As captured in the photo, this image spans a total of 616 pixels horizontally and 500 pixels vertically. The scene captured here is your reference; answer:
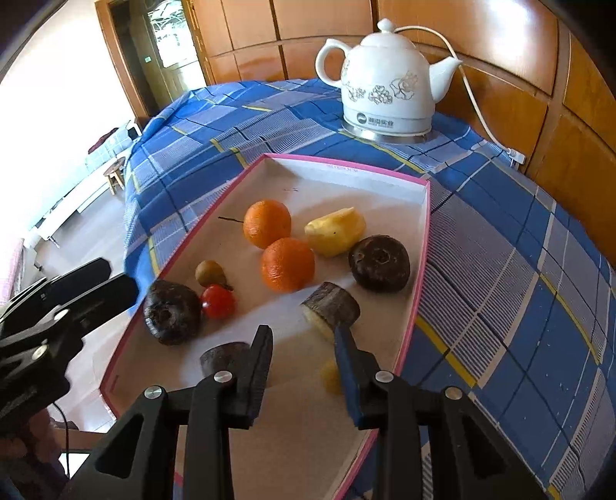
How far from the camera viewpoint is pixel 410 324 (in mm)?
129

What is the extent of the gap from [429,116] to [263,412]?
1.343ft

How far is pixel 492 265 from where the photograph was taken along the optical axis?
0.173 metres

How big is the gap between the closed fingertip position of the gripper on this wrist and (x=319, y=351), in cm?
3.3

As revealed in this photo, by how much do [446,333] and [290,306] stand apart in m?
0.121

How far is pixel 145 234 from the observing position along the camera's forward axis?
0.250 m

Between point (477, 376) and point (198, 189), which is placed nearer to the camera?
point (477, 376)

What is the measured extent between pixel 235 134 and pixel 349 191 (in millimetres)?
252

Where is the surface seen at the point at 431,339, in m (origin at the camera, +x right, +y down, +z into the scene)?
(0.093, 0.052, 0.148)

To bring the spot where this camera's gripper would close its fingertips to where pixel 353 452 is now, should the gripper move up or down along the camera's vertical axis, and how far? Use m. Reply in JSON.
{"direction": "down", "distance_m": 0.078}

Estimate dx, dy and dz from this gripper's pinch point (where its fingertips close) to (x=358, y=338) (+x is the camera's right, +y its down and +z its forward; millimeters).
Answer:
(37, 12, 26)

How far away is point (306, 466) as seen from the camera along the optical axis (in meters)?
0.111

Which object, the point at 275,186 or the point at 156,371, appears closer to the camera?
the point at 156,371

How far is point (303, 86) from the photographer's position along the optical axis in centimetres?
53.0

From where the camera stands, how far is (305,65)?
0.524 meters

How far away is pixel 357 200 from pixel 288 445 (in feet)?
0.721

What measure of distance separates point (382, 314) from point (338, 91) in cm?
56.8

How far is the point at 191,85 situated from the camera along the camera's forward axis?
2.847 m

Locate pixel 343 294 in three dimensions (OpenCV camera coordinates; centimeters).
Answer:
(2.5, 1.6, 14.2)

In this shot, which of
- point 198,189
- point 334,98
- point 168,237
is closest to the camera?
point 168,237

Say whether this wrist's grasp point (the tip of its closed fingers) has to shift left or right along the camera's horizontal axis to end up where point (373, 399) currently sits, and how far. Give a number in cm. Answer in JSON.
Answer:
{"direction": "right", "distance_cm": 2.3}

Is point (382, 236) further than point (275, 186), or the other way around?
point (275, 186)

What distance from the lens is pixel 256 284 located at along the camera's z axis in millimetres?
189

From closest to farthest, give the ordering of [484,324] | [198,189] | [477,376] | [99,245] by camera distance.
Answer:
[477,376], [484,324], [198,189], [99,245]

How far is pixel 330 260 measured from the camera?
0.627ft

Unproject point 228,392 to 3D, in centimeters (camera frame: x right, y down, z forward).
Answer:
(-2.6, 4.3, 7.1)
